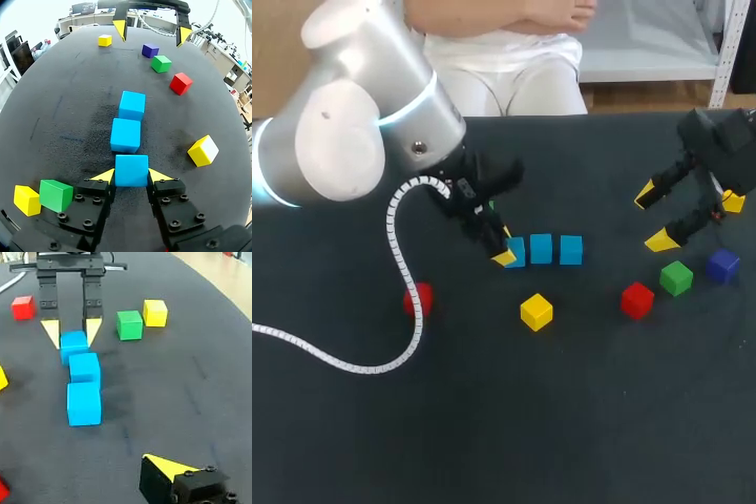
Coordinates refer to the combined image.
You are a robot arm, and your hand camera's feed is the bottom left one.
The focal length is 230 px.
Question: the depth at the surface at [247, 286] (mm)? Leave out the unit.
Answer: 2605

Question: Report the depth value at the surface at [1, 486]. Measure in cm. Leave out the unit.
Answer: 14.4

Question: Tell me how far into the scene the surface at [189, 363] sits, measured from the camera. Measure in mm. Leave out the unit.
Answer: 286

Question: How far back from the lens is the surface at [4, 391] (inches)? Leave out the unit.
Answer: 9.0

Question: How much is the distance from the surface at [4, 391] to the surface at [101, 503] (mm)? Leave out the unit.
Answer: 164

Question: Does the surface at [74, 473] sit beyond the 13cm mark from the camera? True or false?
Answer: True

